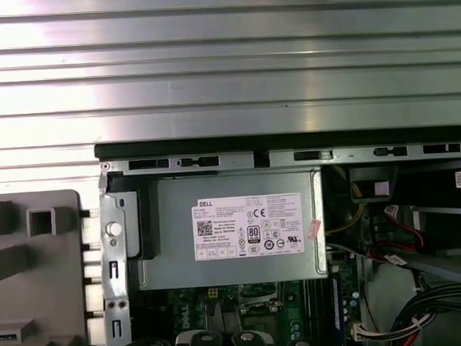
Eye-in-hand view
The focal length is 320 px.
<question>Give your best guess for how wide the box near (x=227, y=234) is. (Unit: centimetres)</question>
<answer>Somewhere near 7.6 cm.</answer>
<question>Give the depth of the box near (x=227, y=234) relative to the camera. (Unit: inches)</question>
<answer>Roughly 8.8 in from the viewpoint.</answer>
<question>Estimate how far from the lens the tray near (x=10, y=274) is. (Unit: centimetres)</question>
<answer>It's 34.0 cm away.</answer>
